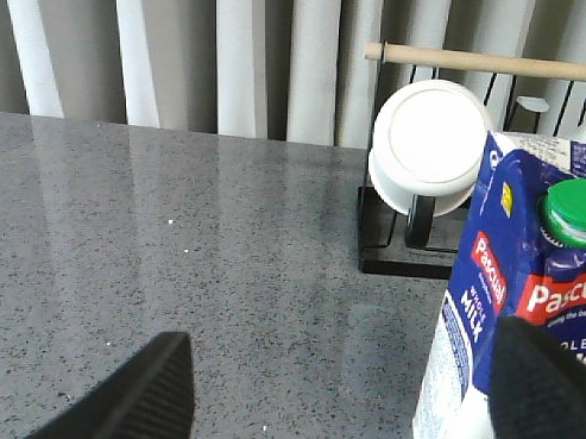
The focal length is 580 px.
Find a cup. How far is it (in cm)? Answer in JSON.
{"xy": [433, 124], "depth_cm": 41.7}
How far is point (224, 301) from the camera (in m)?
0.448
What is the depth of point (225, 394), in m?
0.373
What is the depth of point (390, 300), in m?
0.469
